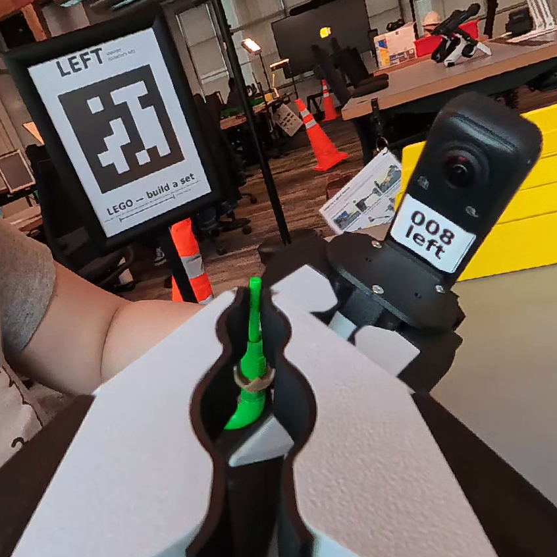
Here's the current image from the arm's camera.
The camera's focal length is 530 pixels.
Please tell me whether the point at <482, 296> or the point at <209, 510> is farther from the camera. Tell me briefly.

Looks like the point at <482, 296>.

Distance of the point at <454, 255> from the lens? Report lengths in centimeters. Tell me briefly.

About 27 cm.

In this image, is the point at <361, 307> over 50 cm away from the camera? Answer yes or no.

No

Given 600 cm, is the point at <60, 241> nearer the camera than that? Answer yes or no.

Yes

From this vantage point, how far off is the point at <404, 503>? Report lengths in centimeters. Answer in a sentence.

It's about 7 cm away.

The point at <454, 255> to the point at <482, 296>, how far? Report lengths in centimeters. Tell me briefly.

Around 22 cm.

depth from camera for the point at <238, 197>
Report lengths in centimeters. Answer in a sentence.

I'd estimate 477 cm.

